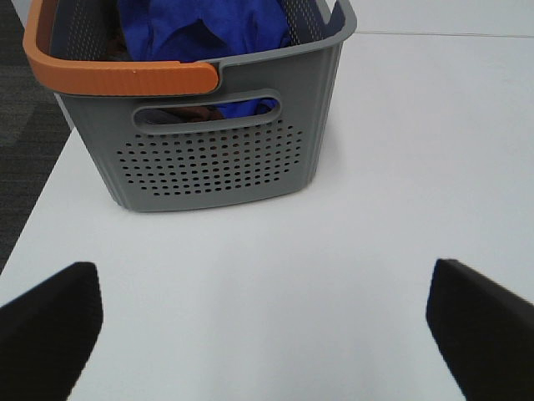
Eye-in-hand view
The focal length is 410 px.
Measured against the towel seen at [209, 29] and the grey basket seen at [218, 167], the gripper tips sit closer to the grey basket.
